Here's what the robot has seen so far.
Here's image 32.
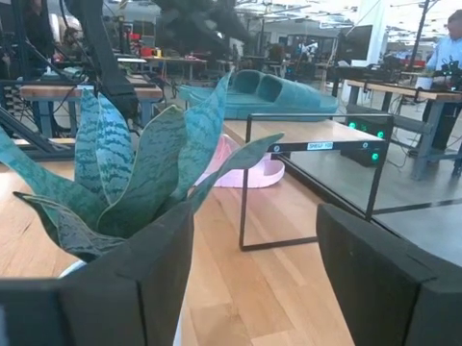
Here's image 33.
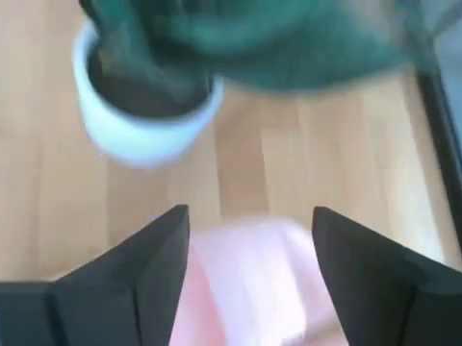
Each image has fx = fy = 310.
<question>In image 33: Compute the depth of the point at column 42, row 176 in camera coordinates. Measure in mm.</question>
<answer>Its depth is about 235 mm.</answer>
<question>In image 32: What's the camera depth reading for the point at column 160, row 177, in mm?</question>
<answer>The camera is 177 mm from the point at column 160, row 177.</answer>
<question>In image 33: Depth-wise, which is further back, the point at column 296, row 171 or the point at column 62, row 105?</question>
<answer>It's the point at column 296, row 171.</answer>
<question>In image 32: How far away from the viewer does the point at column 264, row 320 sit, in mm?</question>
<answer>The depth is 309 mm.</answer>
